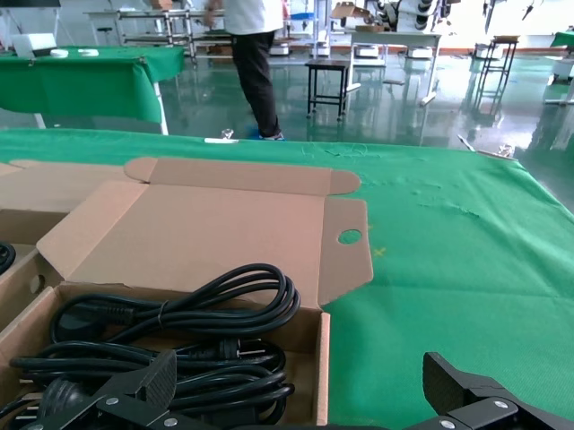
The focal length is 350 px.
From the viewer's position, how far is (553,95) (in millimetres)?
3558

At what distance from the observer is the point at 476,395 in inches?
4.18

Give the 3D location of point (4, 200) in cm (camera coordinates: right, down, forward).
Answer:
(-37.5, -2.2, 45.8)

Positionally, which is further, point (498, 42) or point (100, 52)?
point (498, 42)

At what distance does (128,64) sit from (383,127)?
192.0cm

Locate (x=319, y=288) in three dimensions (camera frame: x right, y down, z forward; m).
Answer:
(0.027, 0.063, 0.309)

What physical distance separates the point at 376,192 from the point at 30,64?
2.479 metres

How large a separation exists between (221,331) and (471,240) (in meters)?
0.337

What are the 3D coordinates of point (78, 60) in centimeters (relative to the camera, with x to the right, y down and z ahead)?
(-120.8, -90.1, 199.4)

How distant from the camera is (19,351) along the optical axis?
0.914 ft

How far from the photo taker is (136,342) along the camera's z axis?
0.991ft

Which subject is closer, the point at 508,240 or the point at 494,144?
the point at 508,240

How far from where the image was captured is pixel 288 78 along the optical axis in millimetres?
4422

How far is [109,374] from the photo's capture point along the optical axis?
0.256m

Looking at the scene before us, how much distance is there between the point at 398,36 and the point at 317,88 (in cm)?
88.2

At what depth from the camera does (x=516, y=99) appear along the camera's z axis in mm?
3449

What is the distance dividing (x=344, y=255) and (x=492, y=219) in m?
0.274

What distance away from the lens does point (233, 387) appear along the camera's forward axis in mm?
228

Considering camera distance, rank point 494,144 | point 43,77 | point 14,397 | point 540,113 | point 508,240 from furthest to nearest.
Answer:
point 540,113
point 494,144
point 43,77
point 508,240
point 14,397

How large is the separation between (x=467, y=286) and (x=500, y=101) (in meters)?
3.797

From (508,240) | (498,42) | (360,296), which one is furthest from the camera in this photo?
(498,42)

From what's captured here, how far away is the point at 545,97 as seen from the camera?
350.9cm

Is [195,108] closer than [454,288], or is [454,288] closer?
[454,288]
